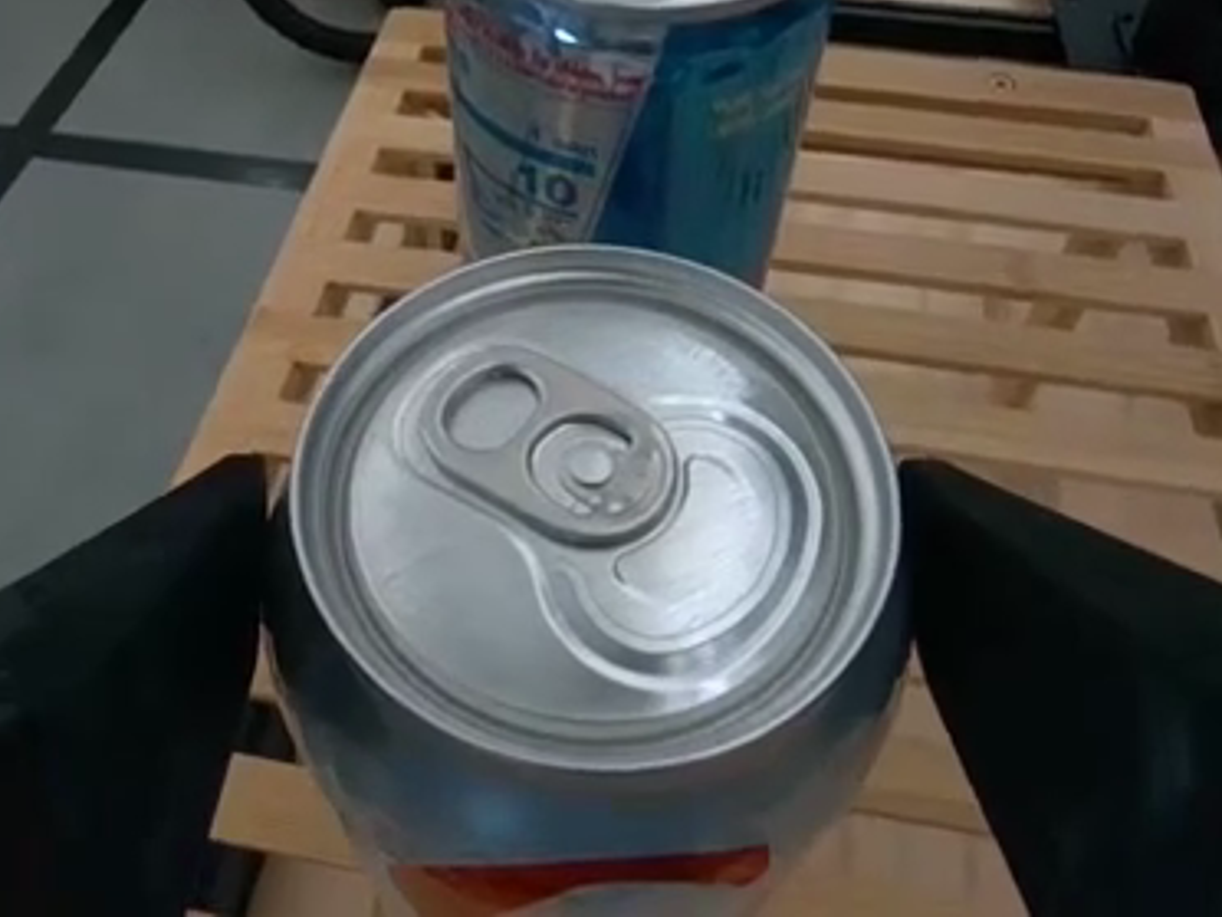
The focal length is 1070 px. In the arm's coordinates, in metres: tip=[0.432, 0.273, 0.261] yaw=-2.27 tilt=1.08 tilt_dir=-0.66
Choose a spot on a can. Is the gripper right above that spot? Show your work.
Can: at (589, 589)
Spot straight below the gripper: (611, 520)
Offset right in the image ~ -0.002 m
Offset up in the image ~ -0.015 m
Image right, in the arm's axes = (cos(yaw), sin(yaw)) = (cos(-2.27), sin(-2.27)) = (-0.644, -0.765)
Image up, in the arm's axes = (-sin(yaw), cos(yaw)) = (0.765, -0.644)
Move = offset right * image right + offset up * image up = -0.002 * (-0.644, -0.765) + (-0.015) * (0.765, -0.644) = (-0.010, 0.011) m
Target = tip + move = (0.432, 0.273) + (-0.010, 0.011) = (0.422, 0.284) m
Distance to move = sqrt((-0.010)**2 + 0.011**2) = 0.015 m
Lined up (within 0.02 m)? 0.015 < 0.02, so yes
